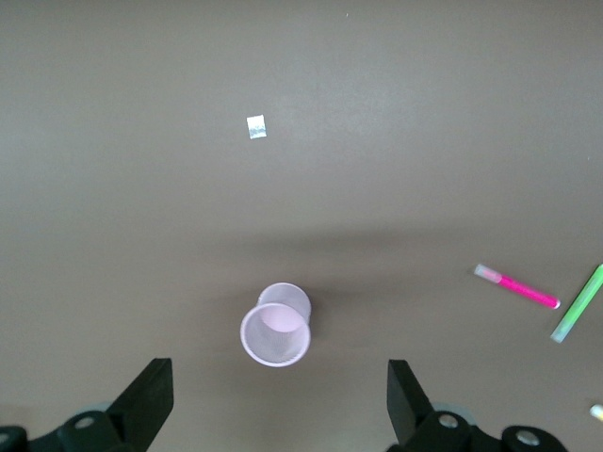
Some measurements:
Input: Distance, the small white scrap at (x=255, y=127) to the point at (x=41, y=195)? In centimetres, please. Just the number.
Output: 35.6
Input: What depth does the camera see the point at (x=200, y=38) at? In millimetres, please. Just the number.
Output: 508
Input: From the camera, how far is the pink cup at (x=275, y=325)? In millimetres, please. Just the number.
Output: 570
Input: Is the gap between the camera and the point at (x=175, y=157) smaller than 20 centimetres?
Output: no
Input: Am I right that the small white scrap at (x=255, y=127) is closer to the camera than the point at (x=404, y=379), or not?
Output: no
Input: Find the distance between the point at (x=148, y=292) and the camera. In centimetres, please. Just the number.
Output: 58.4
